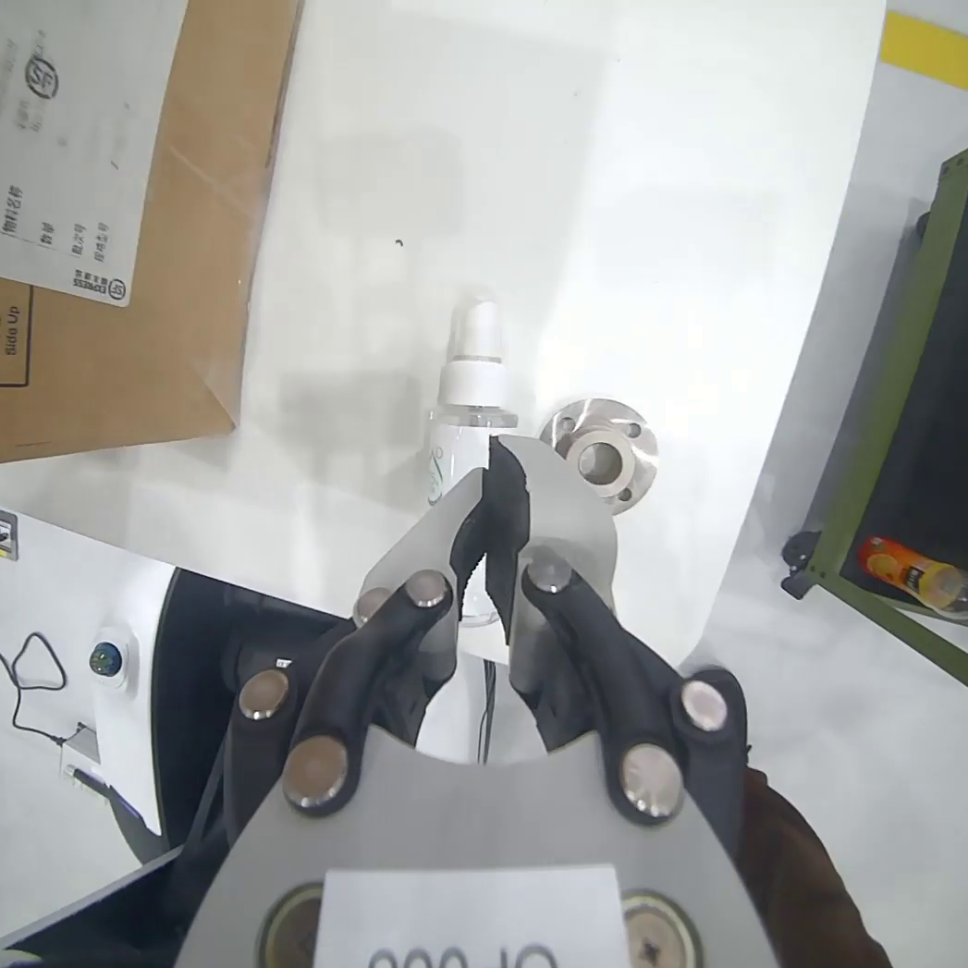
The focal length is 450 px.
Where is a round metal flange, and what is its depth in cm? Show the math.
Pixel: (610, 446)
Opposite edges: (569, 405), (649, 486)
Span in the image = √((649 − 569)² + (486 − 405)²) = 114 px
Real span ≈ 5.2 cm
Distance = focal length × real span / span in the image = 450 × 5.2 / 114 = 20.5 cm
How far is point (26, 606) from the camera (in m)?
1.02
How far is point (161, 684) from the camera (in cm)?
59.2
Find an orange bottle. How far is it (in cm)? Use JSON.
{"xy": [943, 588], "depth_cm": 55.0}
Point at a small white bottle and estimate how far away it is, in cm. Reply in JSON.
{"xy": [471, 411], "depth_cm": 18.4}
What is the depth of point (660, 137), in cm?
18.5
